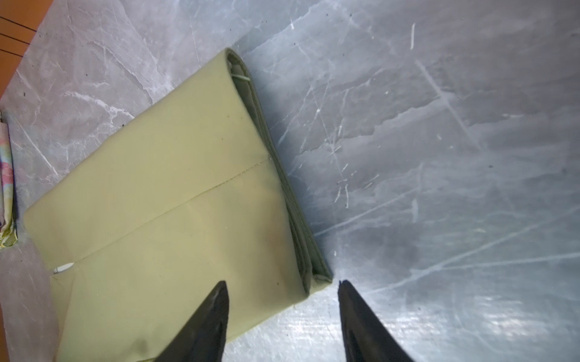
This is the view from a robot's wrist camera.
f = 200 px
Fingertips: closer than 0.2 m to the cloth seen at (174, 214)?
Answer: yes
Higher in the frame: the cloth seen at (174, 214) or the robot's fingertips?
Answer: the cloth seen at (174, 214)
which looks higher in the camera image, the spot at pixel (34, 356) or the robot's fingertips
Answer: the robot's fingertips
